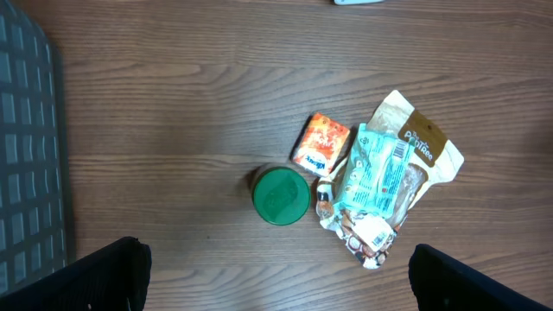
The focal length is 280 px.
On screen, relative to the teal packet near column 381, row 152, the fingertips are lower.
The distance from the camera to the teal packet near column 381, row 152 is 37.2 centimeters.
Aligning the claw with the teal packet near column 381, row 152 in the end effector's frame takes 13.8 centimeters right and 8.7 centimeters down.
